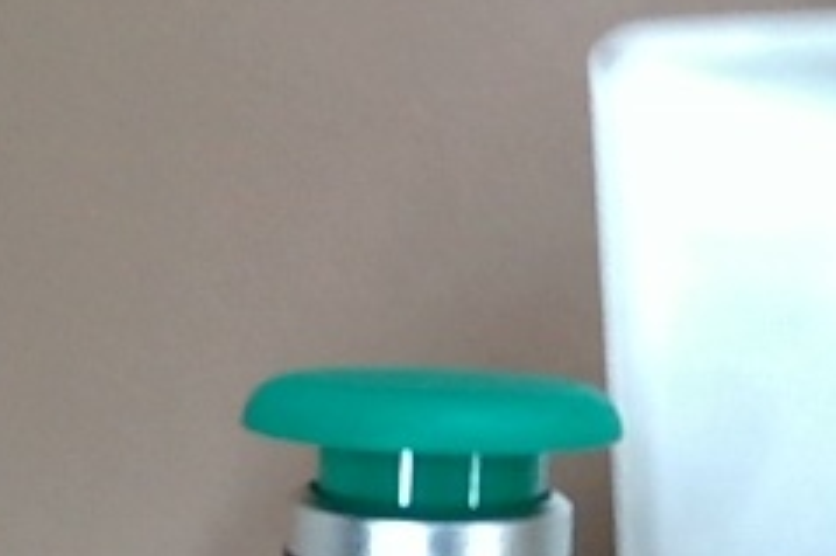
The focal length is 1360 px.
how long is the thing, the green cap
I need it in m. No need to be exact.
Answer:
The physical length of the green cap comes to roughly 0.03 m.
